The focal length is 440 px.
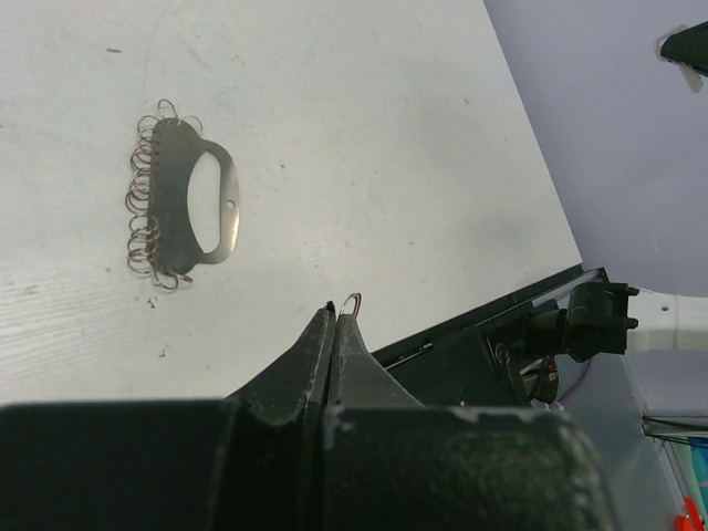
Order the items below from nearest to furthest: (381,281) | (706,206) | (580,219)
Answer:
1. (381,281)
2. (706,206)
3. (580,219)

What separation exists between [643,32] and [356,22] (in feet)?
1.572

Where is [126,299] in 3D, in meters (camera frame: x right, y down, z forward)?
(-0.183, 0.023, 0.351)

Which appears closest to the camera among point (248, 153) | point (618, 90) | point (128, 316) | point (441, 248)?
point (128, 316)

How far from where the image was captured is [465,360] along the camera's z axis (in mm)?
560

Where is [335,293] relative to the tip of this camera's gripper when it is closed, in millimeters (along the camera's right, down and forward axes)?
(-12, 8, 321)

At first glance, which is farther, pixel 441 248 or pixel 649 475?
pixel 649 475

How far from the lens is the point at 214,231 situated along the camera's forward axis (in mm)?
408

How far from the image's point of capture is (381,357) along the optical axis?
1.589 feet

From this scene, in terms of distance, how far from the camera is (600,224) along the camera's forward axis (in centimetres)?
80.4

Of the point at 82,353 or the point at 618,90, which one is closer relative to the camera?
the point at 82,353

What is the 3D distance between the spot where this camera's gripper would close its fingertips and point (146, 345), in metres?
0.263

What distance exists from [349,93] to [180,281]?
33.1 cm

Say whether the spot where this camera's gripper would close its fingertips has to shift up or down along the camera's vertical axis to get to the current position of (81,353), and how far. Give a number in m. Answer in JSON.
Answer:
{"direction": "down", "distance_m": 0.045}

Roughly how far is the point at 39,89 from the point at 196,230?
0.166 metres

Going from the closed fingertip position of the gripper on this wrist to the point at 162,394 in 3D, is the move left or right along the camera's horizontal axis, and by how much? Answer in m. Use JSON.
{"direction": "left", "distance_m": 0.148}

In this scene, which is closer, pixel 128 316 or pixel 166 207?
pixel 128 316

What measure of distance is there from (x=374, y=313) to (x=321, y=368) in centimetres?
40.2

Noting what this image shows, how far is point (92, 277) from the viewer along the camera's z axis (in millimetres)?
341

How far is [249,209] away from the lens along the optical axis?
1.429 ft

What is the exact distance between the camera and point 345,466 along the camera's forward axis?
0.031 m

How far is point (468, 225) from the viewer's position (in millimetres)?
632

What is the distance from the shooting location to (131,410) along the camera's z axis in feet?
0.112

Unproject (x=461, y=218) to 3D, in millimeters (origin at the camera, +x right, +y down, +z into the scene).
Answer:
(159, -75, 627)

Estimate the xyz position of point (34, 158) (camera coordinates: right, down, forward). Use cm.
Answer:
(-24.9, -8.8, 33.8)

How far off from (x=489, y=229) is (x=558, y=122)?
1.085ft

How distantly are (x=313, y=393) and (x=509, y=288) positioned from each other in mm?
621
